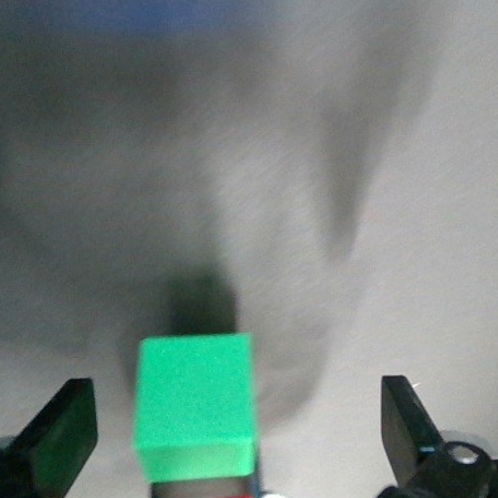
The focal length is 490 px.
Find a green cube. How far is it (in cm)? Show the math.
Location: (195, 411)
Endpoints: (190, 337), (197, 478)
Apparent span = √((197 − 190)² + (478 − 337)²) = 141 px
Actual span ≈ 3.9 cm
Depth = focal length × actual span ÷ apparent span = 490 × 3.9 ÷ 141 = 13.6 cm
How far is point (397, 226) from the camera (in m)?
0.158
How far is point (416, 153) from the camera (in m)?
0.140
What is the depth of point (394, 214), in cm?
15.4
